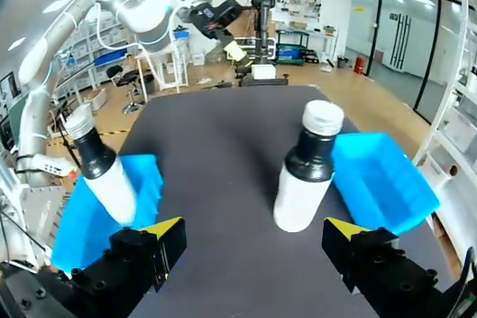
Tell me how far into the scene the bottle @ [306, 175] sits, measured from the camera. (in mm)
205 mm
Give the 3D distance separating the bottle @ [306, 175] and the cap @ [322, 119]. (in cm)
6.6 cm
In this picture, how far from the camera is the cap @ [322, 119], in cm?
17.0 cm
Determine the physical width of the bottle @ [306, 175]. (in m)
0.059 m
